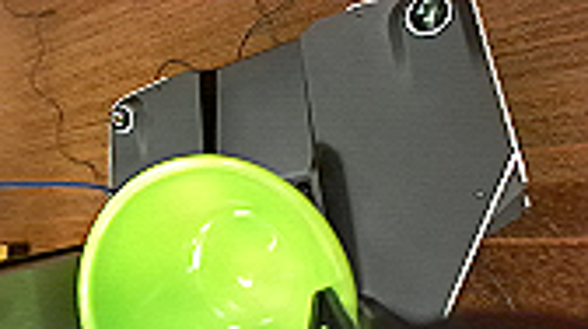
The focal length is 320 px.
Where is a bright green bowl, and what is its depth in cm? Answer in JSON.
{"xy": [211, 253], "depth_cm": 15.7}
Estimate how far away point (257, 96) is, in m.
0.54
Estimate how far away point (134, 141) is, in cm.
58.6
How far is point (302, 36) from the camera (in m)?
0.47
